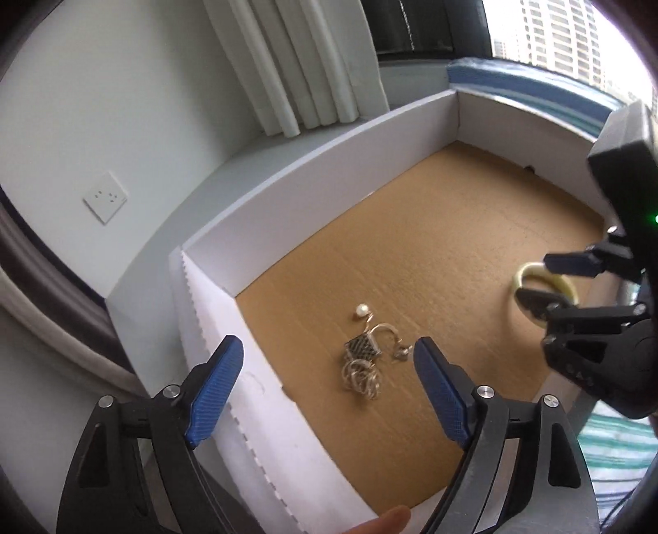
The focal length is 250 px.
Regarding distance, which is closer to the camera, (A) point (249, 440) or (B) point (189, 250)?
(A) point (249, 440)

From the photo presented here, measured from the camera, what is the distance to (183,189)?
1.809 ft

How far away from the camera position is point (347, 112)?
1.674 ft

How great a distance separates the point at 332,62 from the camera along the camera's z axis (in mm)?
410

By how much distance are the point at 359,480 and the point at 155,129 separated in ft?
2.337

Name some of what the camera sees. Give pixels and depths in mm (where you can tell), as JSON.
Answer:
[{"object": "white-walled box", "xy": [329, 197], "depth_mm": 297}, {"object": "pearl", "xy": [362, 310], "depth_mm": 233}, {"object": "wall socket", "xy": [105, 201]}]

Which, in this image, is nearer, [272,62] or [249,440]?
[249,440]

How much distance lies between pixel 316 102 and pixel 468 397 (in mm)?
635

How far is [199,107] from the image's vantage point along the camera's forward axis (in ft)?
1.589

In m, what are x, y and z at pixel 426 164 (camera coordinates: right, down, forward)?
(0.152, -0.167, 0.340)

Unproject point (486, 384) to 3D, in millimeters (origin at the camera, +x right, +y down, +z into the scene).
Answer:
(129, 89, 159)

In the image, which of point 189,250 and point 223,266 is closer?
point 189,250

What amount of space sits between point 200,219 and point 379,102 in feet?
1.543

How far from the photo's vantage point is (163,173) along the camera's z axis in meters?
0.490

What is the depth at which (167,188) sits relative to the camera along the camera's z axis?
0.515 m

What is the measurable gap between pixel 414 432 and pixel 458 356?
0.071m

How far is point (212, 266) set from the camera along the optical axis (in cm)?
26.0

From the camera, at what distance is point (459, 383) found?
0.244 feet
